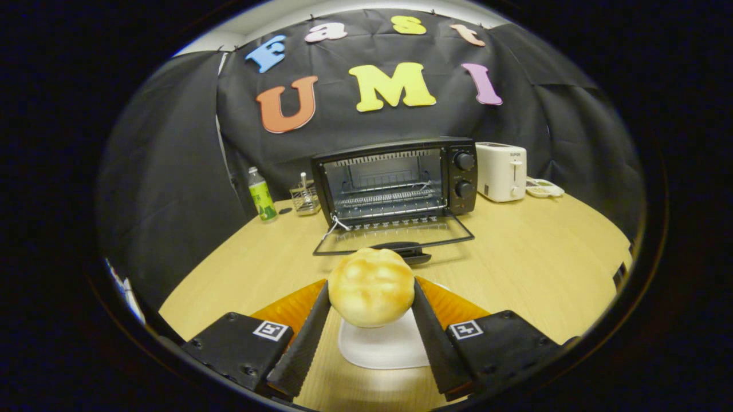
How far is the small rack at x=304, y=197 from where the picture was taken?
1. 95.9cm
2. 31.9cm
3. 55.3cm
3
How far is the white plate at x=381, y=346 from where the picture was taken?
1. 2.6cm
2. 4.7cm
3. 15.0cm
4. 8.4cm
3
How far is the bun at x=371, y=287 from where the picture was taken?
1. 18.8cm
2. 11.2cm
2
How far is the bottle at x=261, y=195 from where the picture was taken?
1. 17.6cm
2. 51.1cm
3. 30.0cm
2
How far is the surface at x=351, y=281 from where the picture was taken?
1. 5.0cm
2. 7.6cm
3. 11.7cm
3
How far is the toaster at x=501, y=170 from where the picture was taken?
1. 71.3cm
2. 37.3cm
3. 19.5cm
2
